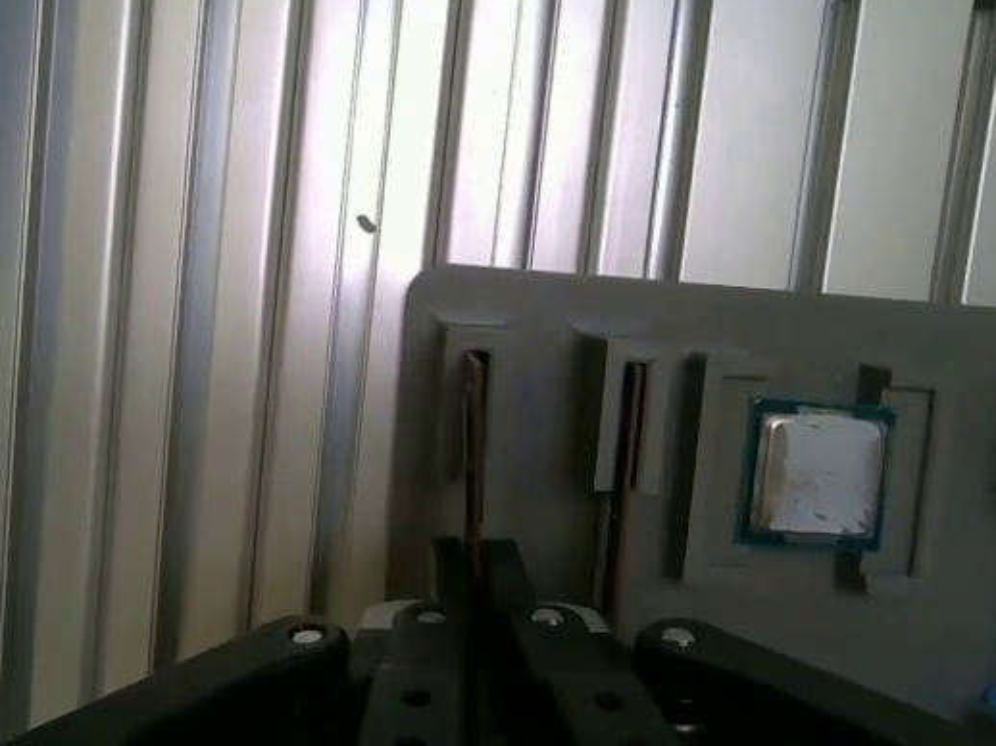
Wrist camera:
Quick check: the square processor chip at (814, 456) wider than 1.5 cm? True or false? True.
What's the distance from my viewpoint to the square processor chip at (814, 456)? 18.6 cm, roughly.
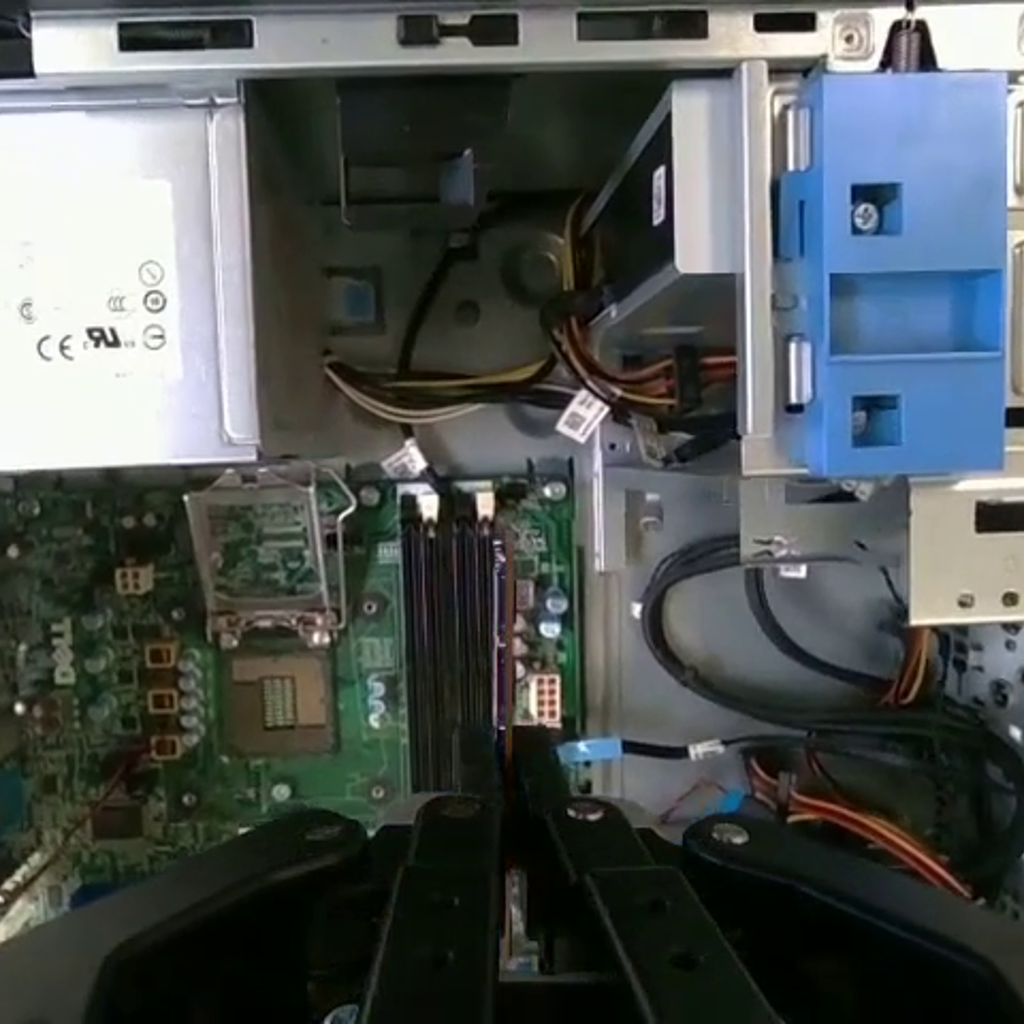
Quick check: the blue bracket at (892, 254) wider than 3 cm? True or false? True.
What's the distance from my viewpoint to the blue bracket at (892, 254)? 17.1 cm, roughly.
